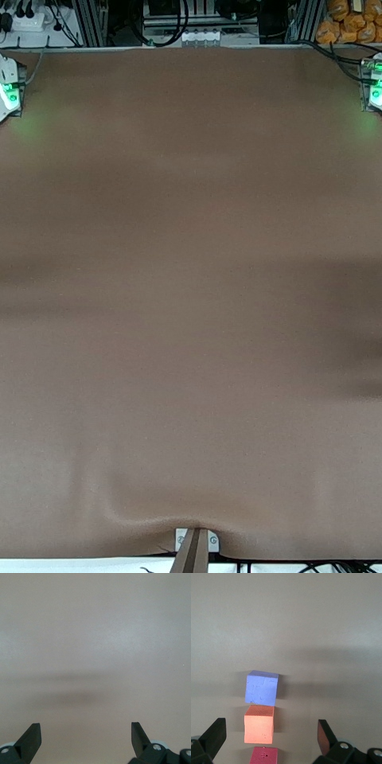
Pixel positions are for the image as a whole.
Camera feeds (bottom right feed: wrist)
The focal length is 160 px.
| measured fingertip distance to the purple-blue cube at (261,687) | 155 mm |
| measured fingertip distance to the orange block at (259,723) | 171 mm |
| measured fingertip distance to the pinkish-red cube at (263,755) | 250 mm |
